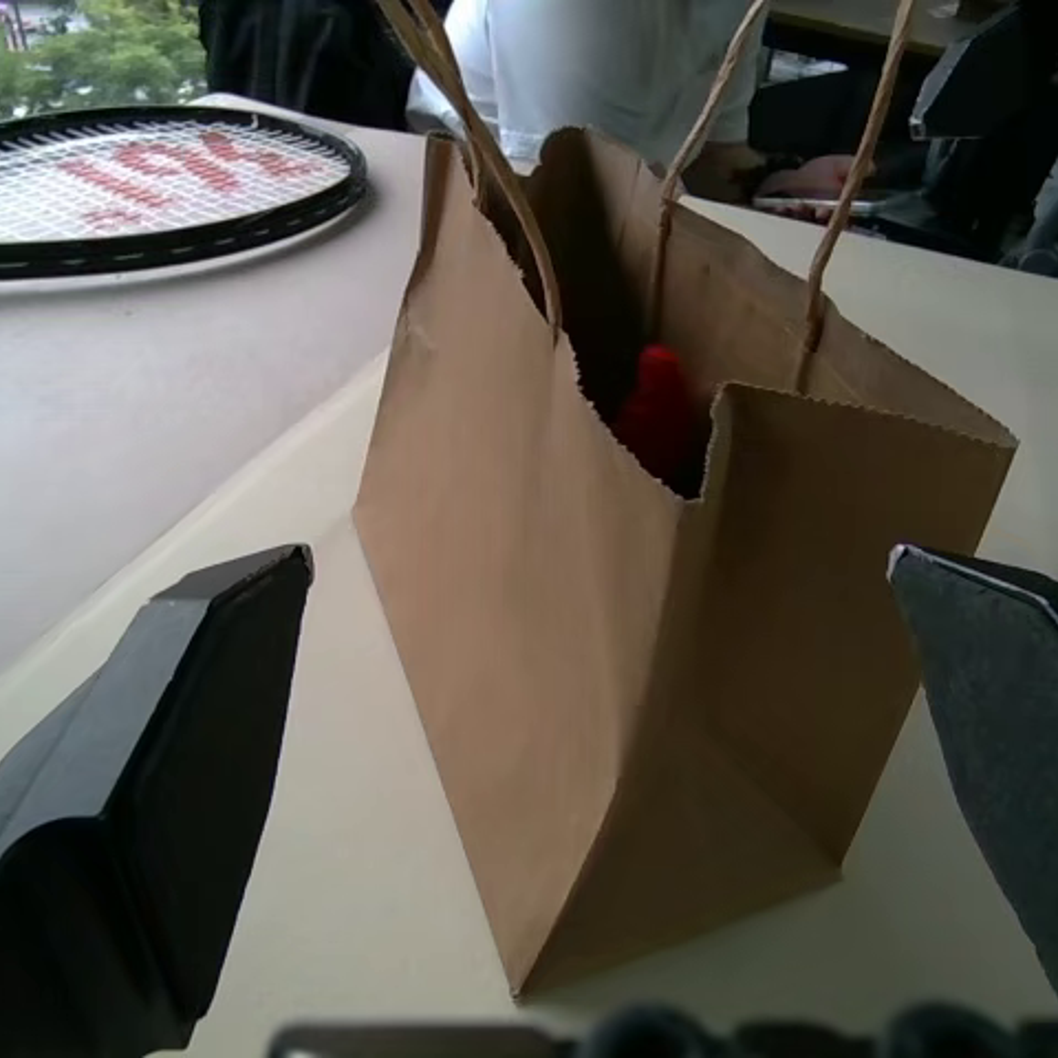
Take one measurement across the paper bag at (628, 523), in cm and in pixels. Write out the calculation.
Physical size ≈ 17.8 cm
Edge pixels: (478, 883), (746, 243)
Size in the image = √((746 - 478)² + (883 - 243)²) = 694 px
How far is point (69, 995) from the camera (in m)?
0.061
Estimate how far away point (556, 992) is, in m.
0.209
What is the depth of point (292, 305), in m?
0.496
